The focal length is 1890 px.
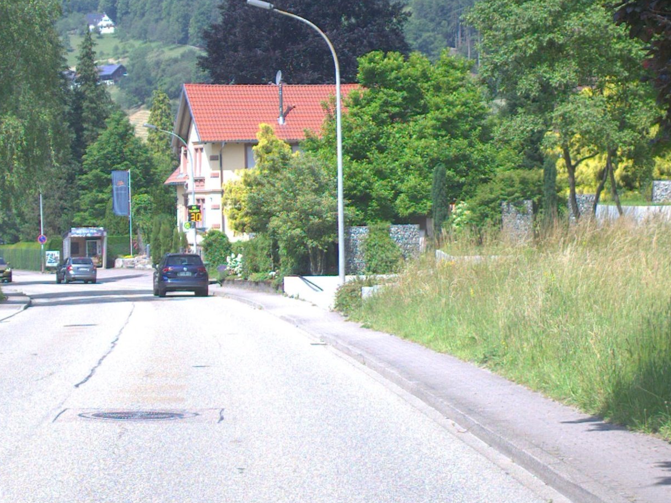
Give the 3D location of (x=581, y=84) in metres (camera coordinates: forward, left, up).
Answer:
(39.75, -5.15, 3.46)

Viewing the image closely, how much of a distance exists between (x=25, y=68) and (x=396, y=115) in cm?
1819

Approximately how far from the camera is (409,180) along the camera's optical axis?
72151mm

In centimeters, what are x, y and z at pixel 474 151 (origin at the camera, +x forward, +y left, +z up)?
(7228, -532, 379)

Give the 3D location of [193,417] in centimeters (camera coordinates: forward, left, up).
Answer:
(1733, 130, -152)

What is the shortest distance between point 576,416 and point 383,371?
26.7 ft

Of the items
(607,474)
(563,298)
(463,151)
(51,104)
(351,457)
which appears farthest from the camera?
(463,151)

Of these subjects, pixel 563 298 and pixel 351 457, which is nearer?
pixel 351 457

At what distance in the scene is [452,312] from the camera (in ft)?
95.1

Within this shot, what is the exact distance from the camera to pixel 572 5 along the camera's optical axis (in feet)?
127

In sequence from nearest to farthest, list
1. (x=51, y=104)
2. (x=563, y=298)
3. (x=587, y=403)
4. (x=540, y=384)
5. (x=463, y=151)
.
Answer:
(x=587, y=403), (x=540, y=384), (x=563, y=298), (x=51, y=104), (x=463, y=151)

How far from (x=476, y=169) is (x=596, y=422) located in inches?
2256

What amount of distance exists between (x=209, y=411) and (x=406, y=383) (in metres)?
4.56

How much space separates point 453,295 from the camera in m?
29.9

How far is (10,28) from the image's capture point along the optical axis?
5809cm

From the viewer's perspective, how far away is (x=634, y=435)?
14234 mm

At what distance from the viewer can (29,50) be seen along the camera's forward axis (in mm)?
69021

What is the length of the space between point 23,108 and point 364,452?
47.5 m

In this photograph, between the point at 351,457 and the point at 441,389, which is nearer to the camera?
the point at 351,457

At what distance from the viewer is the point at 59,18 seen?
60300 millimetres

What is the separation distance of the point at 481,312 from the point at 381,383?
455 cm

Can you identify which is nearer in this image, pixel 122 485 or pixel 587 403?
pixel 122 485

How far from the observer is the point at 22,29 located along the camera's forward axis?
59502mm
